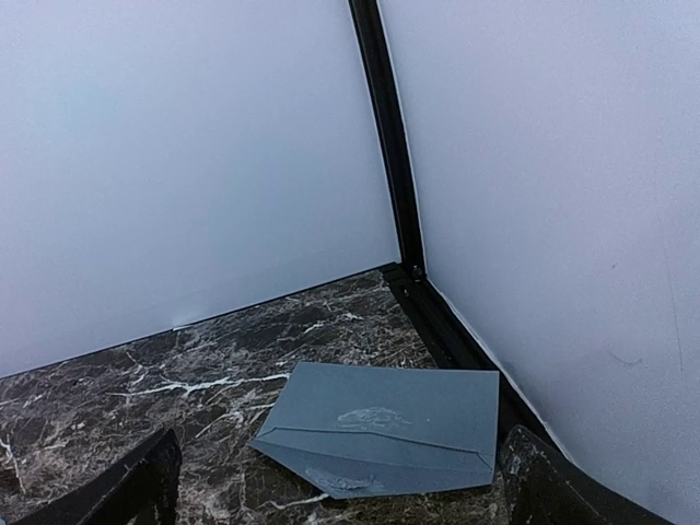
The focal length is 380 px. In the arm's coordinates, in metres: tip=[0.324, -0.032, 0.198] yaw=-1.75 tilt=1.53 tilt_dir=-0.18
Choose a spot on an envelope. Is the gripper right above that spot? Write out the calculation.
Envelope: pixel (363, 431)
Going straight down, the gripper lands: below the picture
Offset right in the picture ≈ -0.018 m
Offset up in the picture ≈ 0.146 m
Picture right, in the arm's axes = (cos(yaw), sin(yaw)) = (cos(-1.75), sin(-1.75)) = (-0.178, -0.984)
Picture up, in the arm's axes = (-sin(yaw), cos(yaw)) = (0.984, -0.178)
Move = offset right * picture right + offset up * picture up = -0.018 * (-0.178, -0.984) + 0.146 * (0.984, -0.178) = (0.147, -0.008) m
Target = tip + move = (0.324, -0.032) + (0.147, -0.008) = (0.471, -0.040) m
Length of the move = sqrt(0.147^2 + (-0.008)^2) = 0.147 m
Lined up (within 0.02 m)? 0.147 >= 0.02, so no
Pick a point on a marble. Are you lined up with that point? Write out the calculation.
Marble: pixel (208, 380)
Going straight down, the gripper lands: below the picture
Offset right in the picture ≈ -0.205 m
Offset up in the picture ≈ 0.249 m
Picture right, in the arm's axes = (cos(yaw), sin(yaw)) = (cos(-1.75), sin(-1.75)) = (-0.178, -0.984)
Picture up, in the arm's axes = (-sin(yaw), cos(yaw)) = (0.984, -0.178)
Move = offset right * picture right + offset up * picture up = -0.205 * (-0.178, -0.984) + 0.249 * (0.984, -0.178) = (0.282, 0.157) m
Target = tip + move = (0.324, -0.032) + (0.282, 0.157) = (0.606, 0.125) m
Length of the move = sqrt(0.282^2 + 0.157^2) = 0.323 m
Lined up (within 0.02 m)? 0.323 >= 0.02, so no
